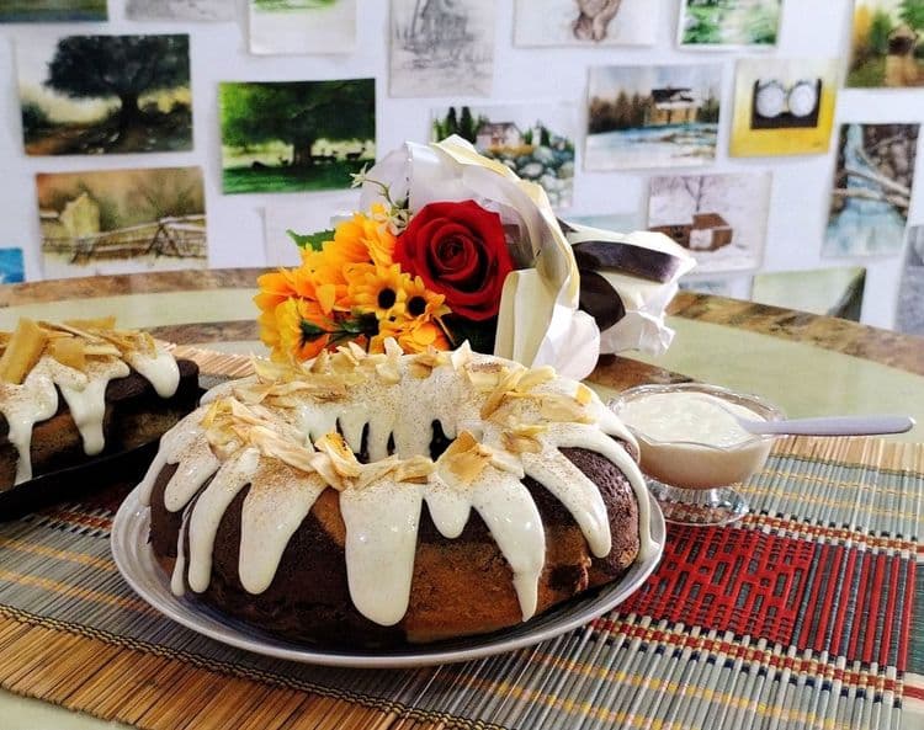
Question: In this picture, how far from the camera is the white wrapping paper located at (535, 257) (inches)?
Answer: 45.9 in

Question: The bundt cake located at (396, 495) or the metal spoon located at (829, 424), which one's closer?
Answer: the bundt cake

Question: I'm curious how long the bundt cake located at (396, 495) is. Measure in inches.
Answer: 9.9 in

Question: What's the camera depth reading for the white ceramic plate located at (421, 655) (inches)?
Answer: 32.1 in

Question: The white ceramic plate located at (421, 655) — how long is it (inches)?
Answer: 10.0 in

